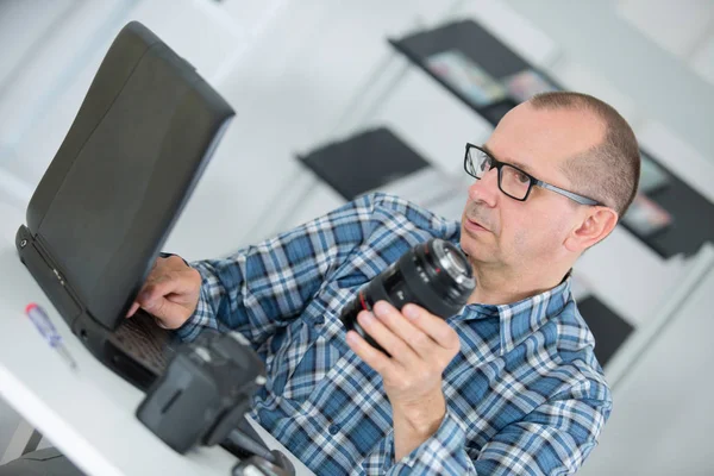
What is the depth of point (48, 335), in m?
1.784
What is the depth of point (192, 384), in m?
1.710
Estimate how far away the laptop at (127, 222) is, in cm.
178.8
